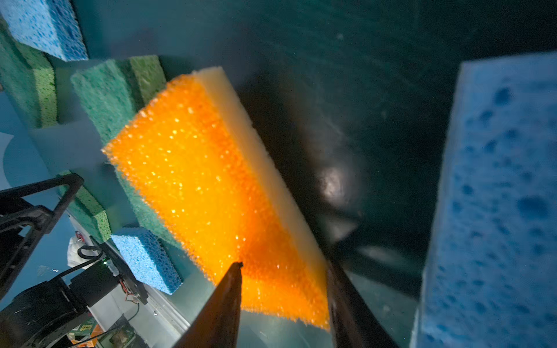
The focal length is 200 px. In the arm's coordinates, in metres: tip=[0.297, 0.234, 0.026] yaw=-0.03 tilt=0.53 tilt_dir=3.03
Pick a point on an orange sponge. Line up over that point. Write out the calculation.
Orange sponge: at (188, 152)
Going straight down, the gripper lands at: (279, 276)
Error right in the image ≈ -0.037 m
Error up in the image ≈ 0.057 m
Image right, in the arm's axes = (cos(yaw), sin(yaw)) = (cos(-0.03), sin(-0.03)) = (1.000, -0.030)
Image up, in the arm's axes = (-sin(yaw), cos(yaw)) = (0.030, 1.000)
Move = error right · image right + error up · image up = -0.037 · (1.000, -0.030) + 0.057 · (0.030, 1.000) = (-0.035, 0.058) m
New position = tip + move = (0.297, 0.234) + (-0.035, 0.058) = (0.262, 0.292) m
Distance to move = √((-0.035)² + 0.058²) = 0.068 m
Lined up before the move (within 0.02 m)? 0.068 ≥ 0.02, so no
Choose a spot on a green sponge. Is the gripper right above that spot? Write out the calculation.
Green sponge: at (86, 209)
Going straight down, the gripper lands at: (279, 276)
Error right in the image ≈ -0.347 m
Error up in the image ≈ -0.095 m (measured parallel to the ground, though from here the point appears above the landing spot)
Image right, in the arm's axes = (cos(yaw), sin(yaw)) = (cos(-0.03), sin(-0.03)) = (1.000, -0.030)
Image up, in the arm's axes = (-sin(yaw), cos(yaw)) = (0.030, 1.000)
Move = error right · image right + error up · image up = -0.347 · (1.000, -0.030) + (-0.095) · (0.030, 1.000) = (-0.350, -0.085) m
New position = tip + move = (0.297, 0.234) + (-0.350, -0.085) = (-0.053, 0.149) m
Distance to move = √((-0.350)² + (-0.085)²) = 0.360 m
Lined up (within 0.02 m)? 0.360 ≥ 0.02, so no
